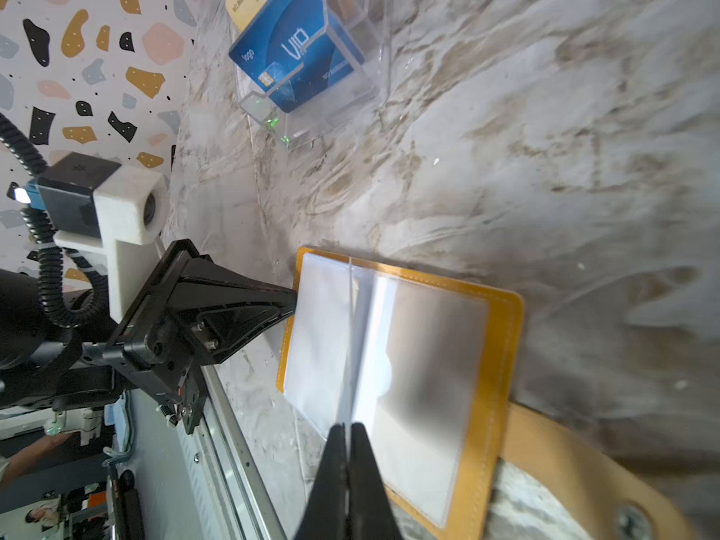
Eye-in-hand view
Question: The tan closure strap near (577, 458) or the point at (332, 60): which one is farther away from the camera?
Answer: The point at (332, 60), by depth.

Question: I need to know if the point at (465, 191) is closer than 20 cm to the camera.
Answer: Yes

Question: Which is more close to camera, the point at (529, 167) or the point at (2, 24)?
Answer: The point at (529, 167), by the look of it.

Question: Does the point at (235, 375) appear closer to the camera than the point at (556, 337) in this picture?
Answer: No

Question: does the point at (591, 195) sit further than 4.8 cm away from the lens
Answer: Yes

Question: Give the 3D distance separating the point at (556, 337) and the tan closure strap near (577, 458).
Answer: ~3.7 cm

